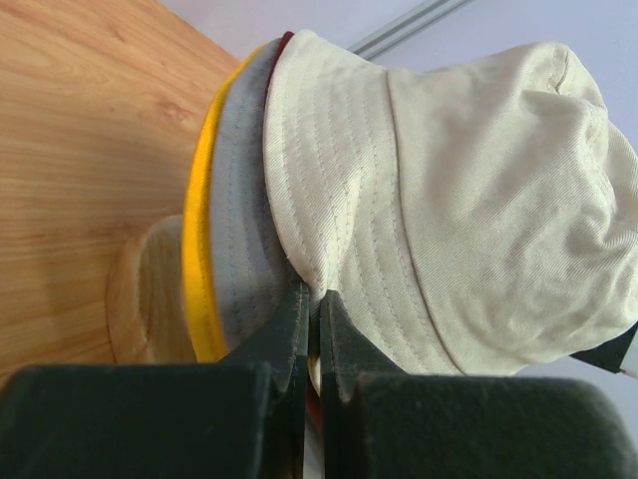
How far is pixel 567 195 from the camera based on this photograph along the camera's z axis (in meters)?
0.159

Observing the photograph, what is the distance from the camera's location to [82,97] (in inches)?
10.85

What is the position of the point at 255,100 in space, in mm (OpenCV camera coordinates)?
(-24, -53, 163)

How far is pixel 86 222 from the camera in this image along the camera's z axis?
233mm

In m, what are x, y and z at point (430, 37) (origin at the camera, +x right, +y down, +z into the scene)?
(0.192, -0.349, 0.743)

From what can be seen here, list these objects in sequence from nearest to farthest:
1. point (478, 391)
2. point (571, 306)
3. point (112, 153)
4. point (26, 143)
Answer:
point (478, 391) → point (571, 306) → point (26, 143) → point (112, 153)

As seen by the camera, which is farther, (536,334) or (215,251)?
(536,334)

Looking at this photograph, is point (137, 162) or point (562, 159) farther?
point (137, 162)

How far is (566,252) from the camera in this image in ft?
0.531

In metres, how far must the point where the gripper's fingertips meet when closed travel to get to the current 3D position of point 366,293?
0.018

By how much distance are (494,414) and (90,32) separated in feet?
1.233

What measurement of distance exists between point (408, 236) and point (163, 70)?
13.44 inches

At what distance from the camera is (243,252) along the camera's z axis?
0.142 m

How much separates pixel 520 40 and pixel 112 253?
2.385 ft

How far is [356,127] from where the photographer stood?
0.527 ft

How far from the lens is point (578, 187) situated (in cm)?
15.9

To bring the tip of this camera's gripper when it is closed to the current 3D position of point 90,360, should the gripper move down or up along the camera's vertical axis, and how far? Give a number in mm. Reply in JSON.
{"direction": "down", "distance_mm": 36}

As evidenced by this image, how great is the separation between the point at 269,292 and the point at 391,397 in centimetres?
10.8

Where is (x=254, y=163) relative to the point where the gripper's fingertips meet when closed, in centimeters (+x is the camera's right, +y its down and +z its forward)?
(-2.1, -4.7, 0.3)

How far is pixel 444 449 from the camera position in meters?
0.031

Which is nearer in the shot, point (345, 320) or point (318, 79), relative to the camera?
point (345, 320)

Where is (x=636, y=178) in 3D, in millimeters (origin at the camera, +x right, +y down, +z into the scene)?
(133, -26, 179)

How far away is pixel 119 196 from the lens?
0.267 m

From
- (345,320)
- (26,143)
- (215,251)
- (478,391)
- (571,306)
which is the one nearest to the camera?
(478,391)

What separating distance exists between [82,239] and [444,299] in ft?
0.608

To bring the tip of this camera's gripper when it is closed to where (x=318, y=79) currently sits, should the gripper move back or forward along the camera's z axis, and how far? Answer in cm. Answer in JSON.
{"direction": "forward", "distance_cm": 2.3}
